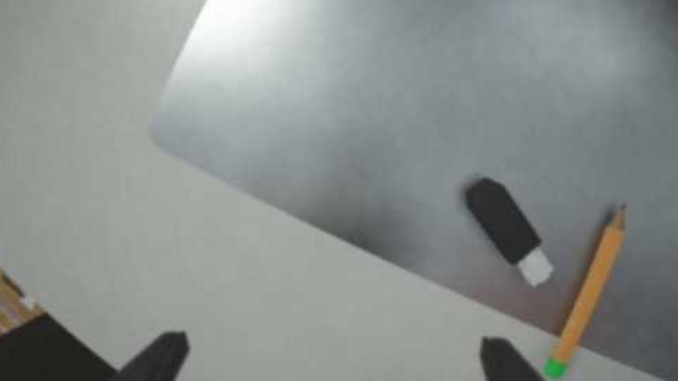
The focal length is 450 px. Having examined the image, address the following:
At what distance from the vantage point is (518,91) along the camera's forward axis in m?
0.19

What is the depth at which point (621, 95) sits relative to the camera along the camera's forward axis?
0.18 meters

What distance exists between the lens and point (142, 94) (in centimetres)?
19.4

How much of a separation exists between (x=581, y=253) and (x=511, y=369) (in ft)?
0.44

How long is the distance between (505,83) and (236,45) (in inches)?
4.70

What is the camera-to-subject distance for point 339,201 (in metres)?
0.19

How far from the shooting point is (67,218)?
20.0cm

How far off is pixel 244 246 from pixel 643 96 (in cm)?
20.2

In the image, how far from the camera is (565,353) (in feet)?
0.60

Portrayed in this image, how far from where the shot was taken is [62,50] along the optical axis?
7.64 inches

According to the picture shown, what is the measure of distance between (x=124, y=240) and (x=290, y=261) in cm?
8.1

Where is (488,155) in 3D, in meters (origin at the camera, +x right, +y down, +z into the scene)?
(0.065, -0.015, 0.188)

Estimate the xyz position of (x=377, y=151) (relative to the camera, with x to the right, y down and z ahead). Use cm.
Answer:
(1.6, -1.6, 19.0)

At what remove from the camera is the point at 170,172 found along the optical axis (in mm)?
196

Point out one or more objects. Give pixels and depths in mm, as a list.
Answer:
- plug (508, 229): 178 mm
- pencil (588, 296): 182 mm
